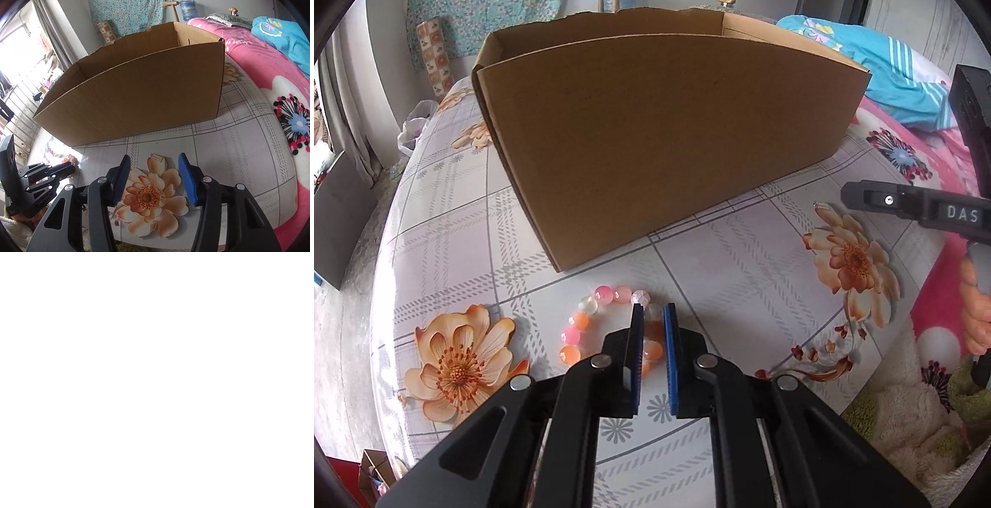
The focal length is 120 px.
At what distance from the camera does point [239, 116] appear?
137 millimeters
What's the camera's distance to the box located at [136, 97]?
118 millimeters
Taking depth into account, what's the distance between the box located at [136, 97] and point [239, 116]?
141 millimeters
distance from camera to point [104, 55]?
253 millimeters
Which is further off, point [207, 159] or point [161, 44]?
point [161, 44]
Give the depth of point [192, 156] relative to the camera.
142 millimeters
